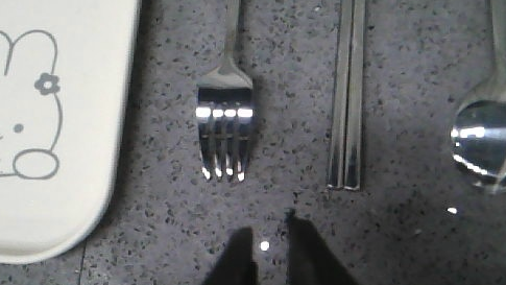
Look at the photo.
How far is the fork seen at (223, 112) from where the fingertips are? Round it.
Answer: About 4 inches straight-line.
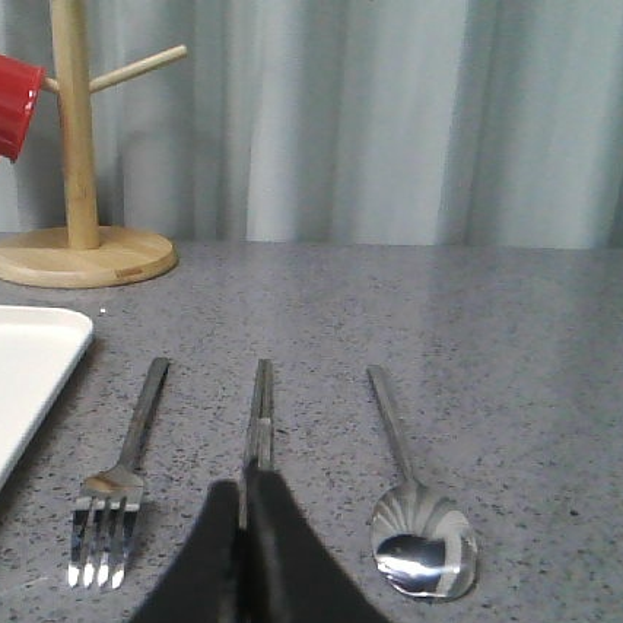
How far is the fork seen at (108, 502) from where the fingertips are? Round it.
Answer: About 6 inches straight-line.
